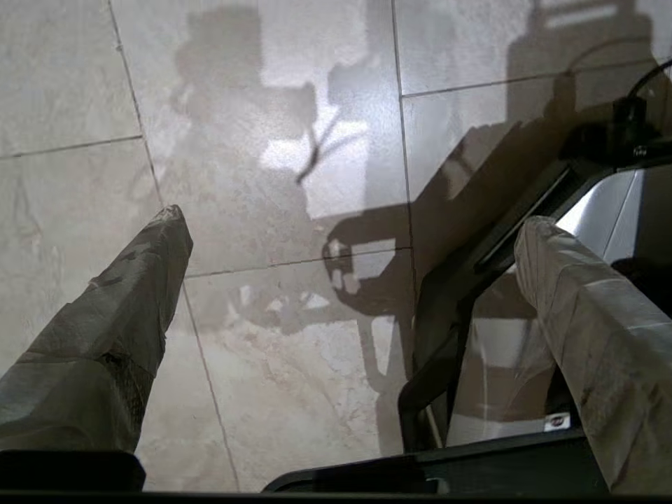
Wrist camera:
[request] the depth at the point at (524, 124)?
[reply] 58.8 cm.
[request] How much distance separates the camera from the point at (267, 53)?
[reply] 54.3 cm.
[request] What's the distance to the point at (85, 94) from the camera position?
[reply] 54.2 cm.
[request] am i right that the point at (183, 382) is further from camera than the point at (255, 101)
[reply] Yes.
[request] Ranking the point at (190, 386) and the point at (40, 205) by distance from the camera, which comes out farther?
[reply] The point at (190, 386).
